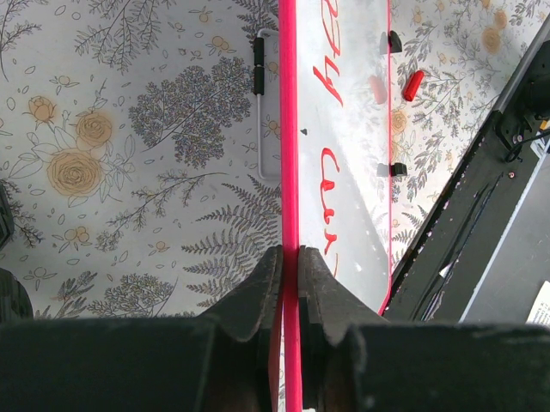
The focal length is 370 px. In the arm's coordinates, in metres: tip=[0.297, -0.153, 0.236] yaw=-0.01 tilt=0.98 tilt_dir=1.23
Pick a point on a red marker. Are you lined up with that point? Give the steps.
Red marker: at (413, 83)
Going straight down, the gripper lands at: (195, 234)
Error right in the picture ≈ 0.262 m
Error up in the picture ≈ 0.186 m
Picture right, in the arm's axes = (cos(yaw), sin(yaw)) = (cos(-0.01), sin(-0.01)) = (1.000, -0.010)
Picture up, in the arm's axes = (-sin(yaw), cos(yaw)) = (0.010, 1.000)
Move = error right × picture right + error up × picture up = 0.262 × (1.000, -0.010) + 0.186 × (0.010, 1.000) = (0.264, 0.183) m
Goal = tip + move = (0.297, -0.153) + (0.264, 0.183) = (0.561, 0.030) m
Distance to move = √(0.264² + 0.183²) = 0.321 m
Lined up (within 0.02 m)? 0.321 ≥ 0.02, so no
